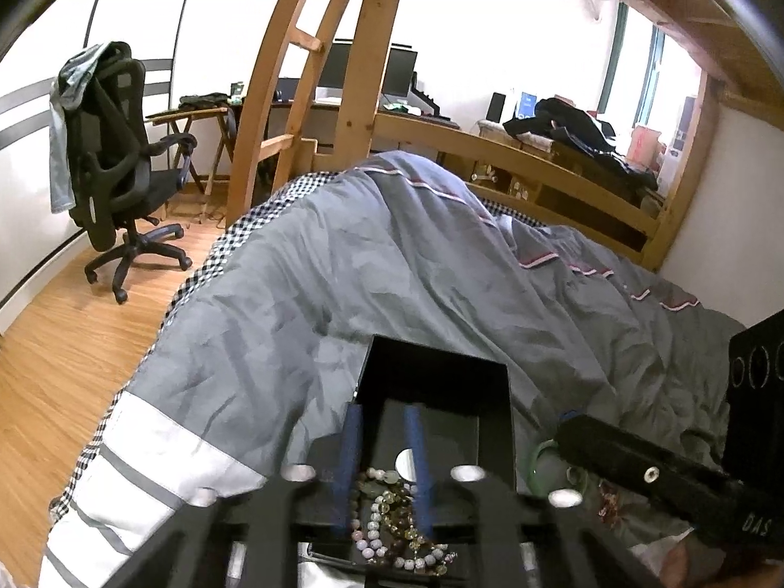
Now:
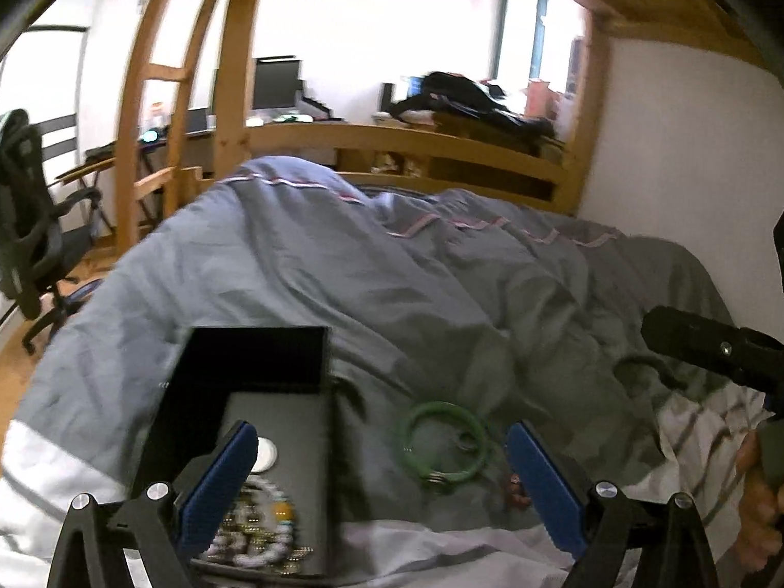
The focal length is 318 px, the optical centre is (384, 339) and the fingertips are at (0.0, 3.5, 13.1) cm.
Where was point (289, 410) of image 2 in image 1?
[440, 426]
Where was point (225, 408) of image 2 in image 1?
[382, 412]
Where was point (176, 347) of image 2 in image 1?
[325, 339]
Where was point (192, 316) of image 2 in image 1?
[346, 310]
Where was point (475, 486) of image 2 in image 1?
[578, 511]
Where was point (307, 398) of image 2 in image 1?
[458, 418]
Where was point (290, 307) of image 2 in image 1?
[444, 324]
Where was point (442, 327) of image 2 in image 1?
[571, 375]
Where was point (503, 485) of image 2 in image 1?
[594, 514]
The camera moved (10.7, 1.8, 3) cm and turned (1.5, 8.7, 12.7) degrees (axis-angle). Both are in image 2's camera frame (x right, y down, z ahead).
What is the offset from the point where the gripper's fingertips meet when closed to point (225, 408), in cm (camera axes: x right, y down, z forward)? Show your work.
Match in image 1: (382, 412)
Lens distortion: too large to triangulate
Estimated depth ≈ 24.4 cm
Right of the camera ≈ -13.6 cm
Down from the camera ≈ 5.9 cm
Offset = (right, down, depth) - fingertips = (-13.6, 5.9, 24.4) - (0.0, 3.5, 13.1) = (-13.6, 2.4, 11.3) cm
Between the fingers? no
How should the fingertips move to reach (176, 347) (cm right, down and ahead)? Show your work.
Match in image 1: (325, 339)
Lens distortion: too large to triangulate
Estimated depth ≈ 26.8 cm
Right of the camera ≈ -20.8 cm
Down from the camera ≈ 0.8 cm
Offset = (right, down, depth) - fingertips = (-20.8, 0.8, 26.8) - (0.0, 3.5, 13.1) = (-20.8, -2.7, 13.7) cm
Between the fingers? no
